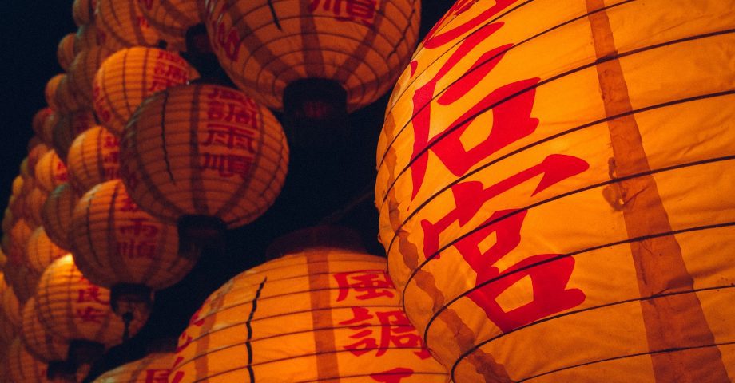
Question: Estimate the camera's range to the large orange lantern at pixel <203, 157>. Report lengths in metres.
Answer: approx. 1.688 metres

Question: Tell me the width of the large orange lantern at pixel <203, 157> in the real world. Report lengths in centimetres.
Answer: approx. 35.0 centimetres

